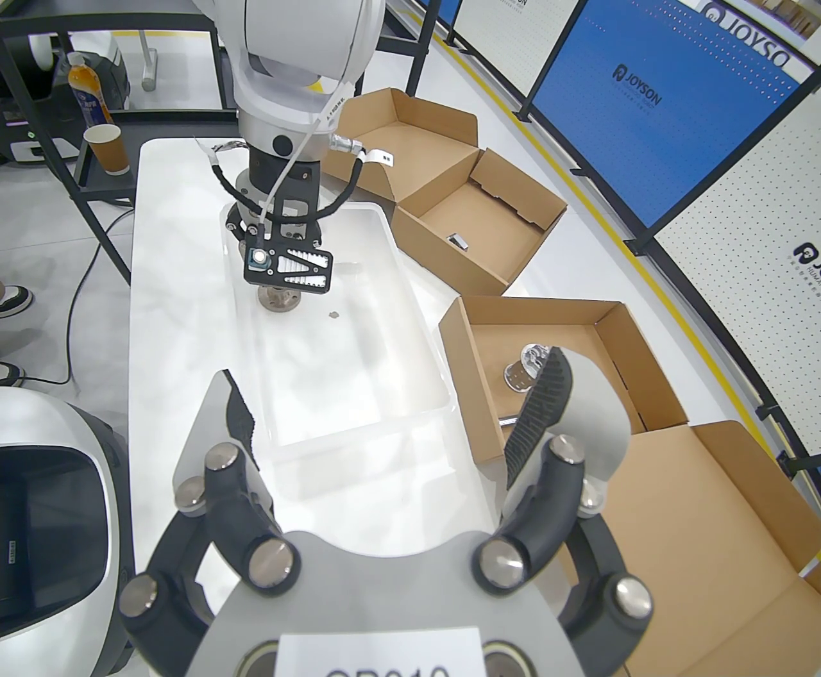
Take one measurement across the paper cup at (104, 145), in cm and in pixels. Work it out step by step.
Physical size ≈ 11.6 cm
Edges: (99, 125), (112, 175)
Size in the image = √((112 − 99)² + (175 − 125)²) = 52 px
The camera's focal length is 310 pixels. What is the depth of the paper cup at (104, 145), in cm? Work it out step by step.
Depth = focal length × physical size ÷ size in the image = 310 × 11.6 ÷ 52 = 69.2 cm
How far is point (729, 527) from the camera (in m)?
0.300
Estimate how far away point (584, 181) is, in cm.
177.3
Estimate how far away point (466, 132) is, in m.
0.627
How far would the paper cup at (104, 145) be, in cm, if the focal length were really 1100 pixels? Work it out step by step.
Depth = focal length × physical size ÷ size in the image = 1100 × 11.6 ÷ 52 = 245.4 cm
